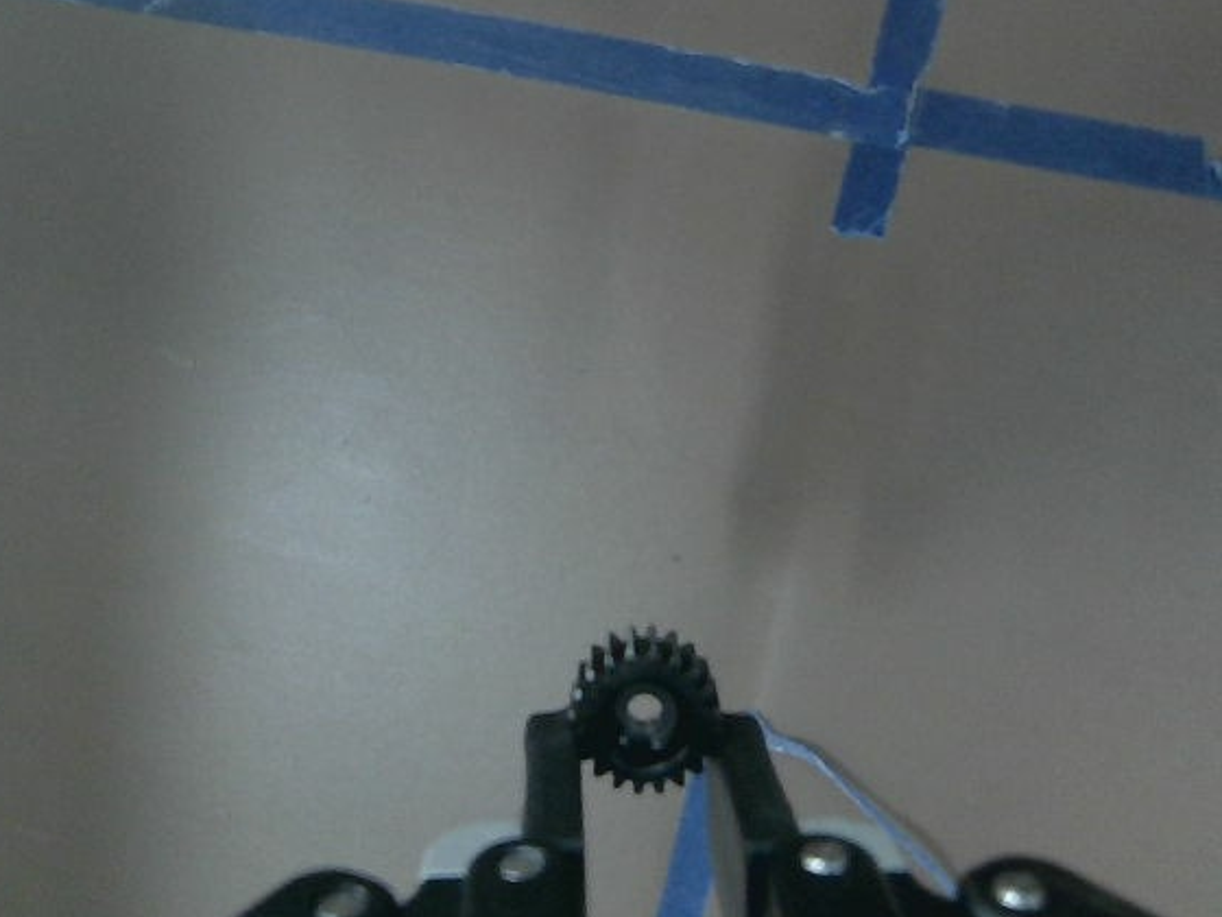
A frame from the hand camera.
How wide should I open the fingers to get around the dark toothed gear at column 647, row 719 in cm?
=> 2.4
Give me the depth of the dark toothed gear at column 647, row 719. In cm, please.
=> 16.8
